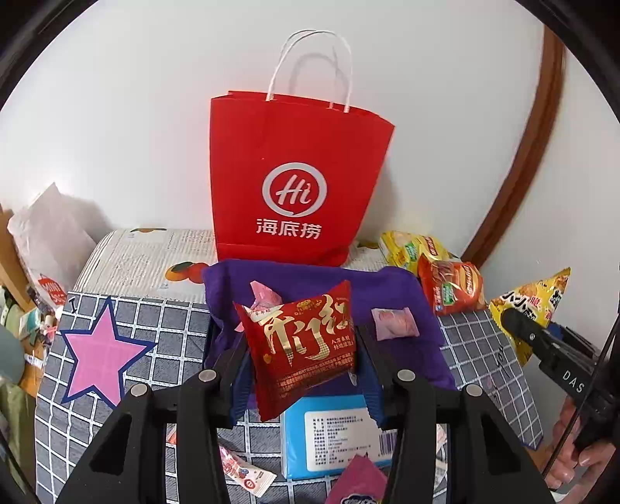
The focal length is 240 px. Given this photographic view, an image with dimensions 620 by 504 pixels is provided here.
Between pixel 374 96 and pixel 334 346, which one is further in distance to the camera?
pixel 374 96

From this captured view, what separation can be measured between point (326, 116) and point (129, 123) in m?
0.341

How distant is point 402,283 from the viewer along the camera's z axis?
39.8cm

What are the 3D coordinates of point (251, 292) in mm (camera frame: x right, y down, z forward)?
(-82, 35, 353)

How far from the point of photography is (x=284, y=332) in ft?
0.306

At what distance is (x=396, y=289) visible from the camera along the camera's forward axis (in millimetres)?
396

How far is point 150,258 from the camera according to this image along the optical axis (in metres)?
0.370

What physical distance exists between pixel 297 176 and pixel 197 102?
0.220 m

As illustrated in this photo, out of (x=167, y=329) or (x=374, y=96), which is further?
(x=374, y=96)

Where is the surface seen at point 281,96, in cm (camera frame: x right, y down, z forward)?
(-3.7, -26.5, 29.5)

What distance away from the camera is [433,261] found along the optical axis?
41.0 centimetres

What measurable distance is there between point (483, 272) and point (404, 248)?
39.6cm

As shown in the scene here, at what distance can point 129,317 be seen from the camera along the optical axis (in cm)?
27.8

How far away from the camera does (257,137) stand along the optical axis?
24.4cm

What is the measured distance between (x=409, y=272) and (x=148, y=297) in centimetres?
44.8

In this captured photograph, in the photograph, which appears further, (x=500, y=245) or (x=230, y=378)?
(x=500, y=245)

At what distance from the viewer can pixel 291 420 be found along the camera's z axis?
19.5cm

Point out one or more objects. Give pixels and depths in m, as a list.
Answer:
- bed [163,330]: 0.283 m
- red bag [298,186]: 0.299 m
